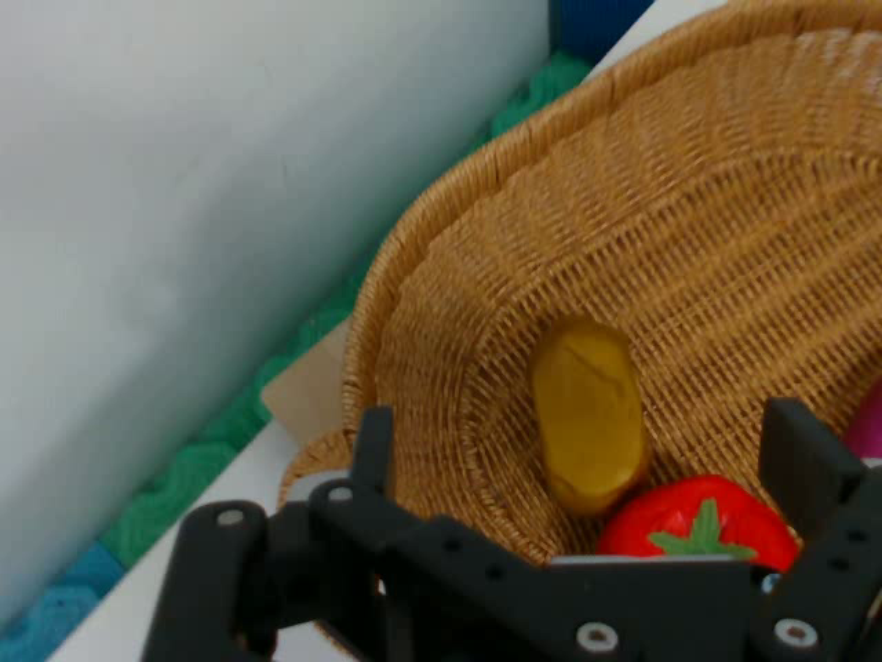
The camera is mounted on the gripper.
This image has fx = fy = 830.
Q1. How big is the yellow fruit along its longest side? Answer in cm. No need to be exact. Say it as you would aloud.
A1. Nine centimetres.

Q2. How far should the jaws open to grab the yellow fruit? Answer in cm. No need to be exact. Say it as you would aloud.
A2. Four centimetres.

